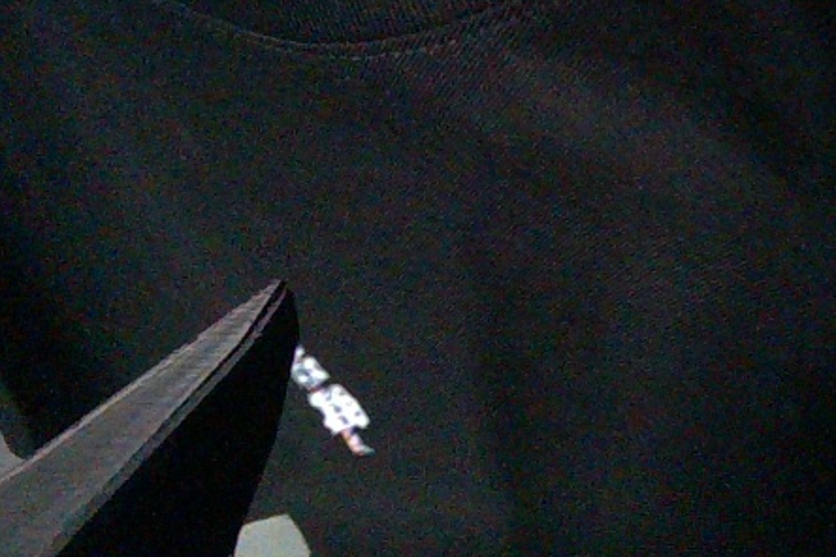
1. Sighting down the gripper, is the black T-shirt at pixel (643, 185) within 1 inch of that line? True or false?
True.
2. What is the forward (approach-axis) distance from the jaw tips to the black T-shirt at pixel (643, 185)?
0.8 inches.
